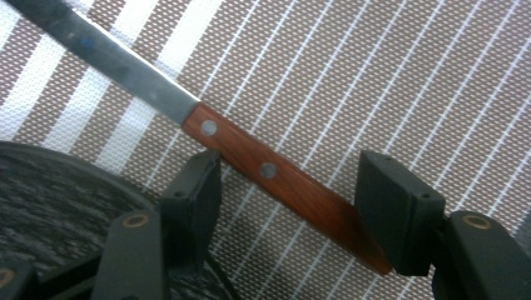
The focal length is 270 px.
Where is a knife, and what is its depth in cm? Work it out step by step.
Pixel: (314, 203)
Opposite edges: (196, 139), (215, 113)
Span in the image = sqrt((215 - 196)**2 + (139 - 113)**2) = 32 px
Real span ~ 1.3 cm
Distance = focal length * real span / span in the image = 270 * 1.3 / 32 = 11.0 cm
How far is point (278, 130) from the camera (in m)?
0.115
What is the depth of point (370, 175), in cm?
8.5
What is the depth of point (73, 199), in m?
0.099
